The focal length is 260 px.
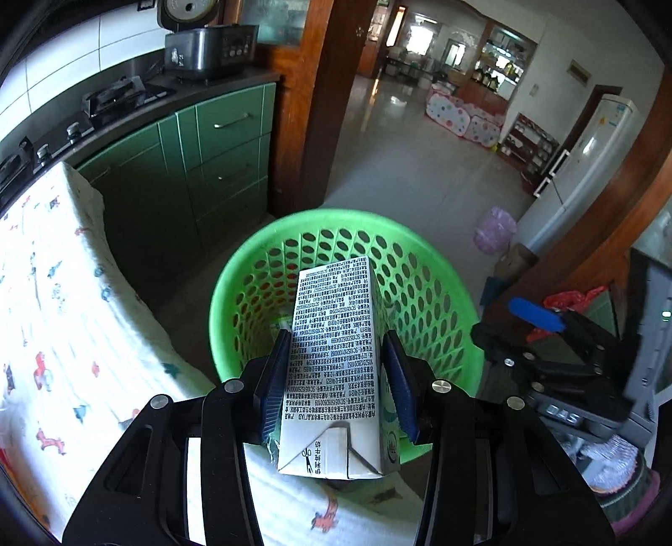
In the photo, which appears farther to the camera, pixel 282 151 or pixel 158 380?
pixel 282 151

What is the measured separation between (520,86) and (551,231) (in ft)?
9.598

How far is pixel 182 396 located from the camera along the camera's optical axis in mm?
142

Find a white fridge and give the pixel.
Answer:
(588, 164)

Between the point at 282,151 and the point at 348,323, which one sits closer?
the point at 348,323

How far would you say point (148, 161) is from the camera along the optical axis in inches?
19.96

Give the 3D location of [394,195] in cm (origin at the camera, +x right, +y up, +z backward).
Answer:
(37.5, 50.8, -166.2)

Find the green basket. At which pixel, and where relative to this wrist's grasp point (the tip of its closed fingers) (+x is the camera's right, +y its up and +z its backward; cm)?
[423, 272], offset (10.7, 3.3, -18.2)

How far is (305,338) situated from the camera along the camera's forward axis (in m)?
0.115

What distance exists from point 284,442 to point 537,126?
13.925 ft

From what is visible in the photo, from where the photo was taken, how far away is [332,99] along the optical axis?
0.849 metres

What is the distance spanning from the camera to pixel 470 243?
1.564 metres

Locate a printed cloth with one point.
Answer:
[51,294]

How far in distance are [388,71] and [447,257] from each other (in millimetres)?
5066

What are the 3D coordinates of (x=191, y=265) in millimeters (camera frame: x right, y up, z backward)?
(-601, 23, -942)

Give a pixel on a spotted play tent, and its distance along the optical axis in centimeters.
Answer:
(466, 115), 263.6 centimeters

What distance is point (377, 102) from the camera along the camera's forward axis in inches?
116.04

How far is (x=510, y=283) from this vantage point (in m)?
1.273

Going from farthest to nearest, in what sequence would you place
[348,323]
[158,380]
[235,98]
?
[235,98], [158,380], [348,323]

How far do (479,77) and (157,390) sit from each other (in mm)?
4981

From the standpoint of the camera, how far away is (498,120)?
2.891m
